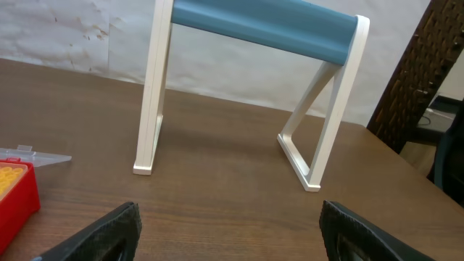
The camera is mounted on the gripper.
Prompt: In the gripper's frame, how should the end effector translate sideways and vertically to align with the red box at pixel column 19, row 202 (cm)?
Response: left by 20.8cm, down by 9.6cm

